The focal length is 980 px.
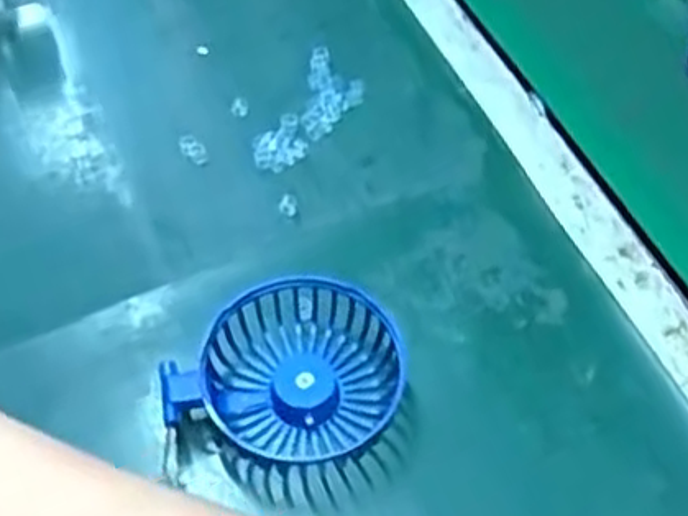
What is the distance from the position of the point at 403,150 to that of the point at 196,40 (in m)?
0.15

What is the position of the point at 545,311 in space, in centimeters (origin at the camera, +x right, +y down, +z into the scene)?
(10.0, 2.6, 48.2)

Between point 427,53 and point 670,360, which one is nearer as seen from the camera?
point 670,360

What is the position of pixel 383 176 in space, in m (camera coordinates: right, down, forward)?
(0.021, -0.044, 0.528)

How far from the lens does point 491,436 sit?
0.45m

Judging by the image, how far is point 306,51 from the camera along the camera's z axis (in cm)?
57.6

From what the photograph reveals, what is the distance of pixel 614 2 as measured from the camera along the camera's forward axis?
2.089 ft

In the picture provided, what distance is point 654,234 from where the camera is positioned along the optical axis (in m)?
0.57

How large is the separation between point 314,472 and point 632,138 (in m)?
0.30

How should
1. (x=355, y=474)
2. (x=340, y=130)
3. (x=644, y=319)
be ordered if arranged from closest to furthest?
(x=355, y=474)
(x=644, y=319)
(x=340, y=130)

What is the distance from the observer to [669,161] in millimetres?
580

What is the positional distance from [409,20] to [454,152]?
0.09 metres

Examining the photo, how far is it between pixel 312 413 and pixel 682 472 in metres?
0.17

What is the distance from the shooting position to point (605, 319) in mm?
478

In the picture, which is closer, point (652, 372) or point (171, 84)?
point (652, 372)

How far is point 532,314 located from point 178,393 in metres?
0.18

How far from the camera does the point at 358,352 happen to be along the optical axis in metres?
0.46

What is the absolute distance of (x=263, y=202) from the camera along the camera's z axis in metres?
0.52

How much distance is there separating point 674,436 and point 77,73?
1.243 ft

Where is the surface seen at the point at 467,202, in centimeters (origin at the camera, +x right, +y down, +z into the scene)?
(6.5, -2.9, 52.0)

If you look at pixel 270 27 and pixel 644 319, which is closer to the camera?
pixel 644 319

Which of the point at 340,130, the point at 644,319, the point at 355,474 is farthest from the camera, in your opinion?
the point at 340,130

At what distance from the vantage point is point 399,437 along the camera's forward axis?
0.45m
